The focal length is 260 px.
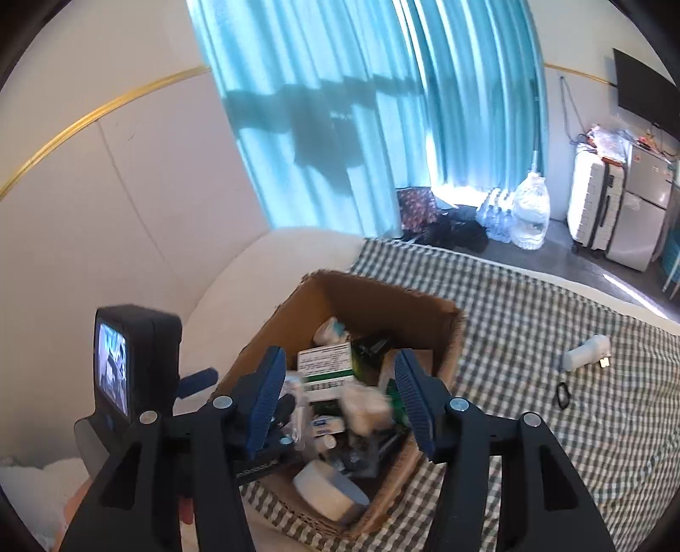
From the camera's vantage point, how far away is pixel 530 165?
1.391 meters

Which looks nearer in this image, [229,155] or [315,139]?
[229,155]

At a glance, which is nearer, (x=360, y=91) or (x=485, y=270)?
(x=485, y=270)

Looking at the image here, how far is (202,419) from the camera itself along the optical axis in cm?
6.6

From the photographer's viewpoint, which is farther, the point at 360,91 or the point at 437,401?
the point at 360,91

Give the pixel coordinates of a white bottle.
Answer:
(585, 354)

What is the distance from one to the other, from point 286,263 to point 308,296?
0.286 m

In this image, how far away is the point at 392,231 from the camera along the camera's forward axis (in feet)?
4.894

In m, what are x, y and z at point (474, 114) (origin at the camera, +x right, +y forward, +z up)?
(0.974, 1.421, 1.240)

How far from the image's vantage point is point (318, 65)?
75.5cm

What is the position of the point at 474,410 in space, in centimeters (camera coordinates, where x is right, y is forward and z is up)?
(4.5, 7.2, -4.2)

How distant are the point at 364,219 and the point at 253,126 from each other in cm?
70.1

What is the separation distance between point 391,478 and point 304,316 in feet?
0.862

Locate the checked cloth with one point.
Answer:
[595, 439]

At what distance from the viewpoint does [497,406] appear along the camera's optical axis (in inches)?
11.91

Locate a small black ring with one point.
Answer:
(562, 394)

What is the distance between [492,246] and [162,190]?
1.643m

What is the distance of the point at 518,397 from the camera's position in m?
0.298

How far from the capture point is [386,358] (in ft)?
1.220

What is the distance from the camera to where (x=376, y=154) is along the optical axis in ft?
3.936
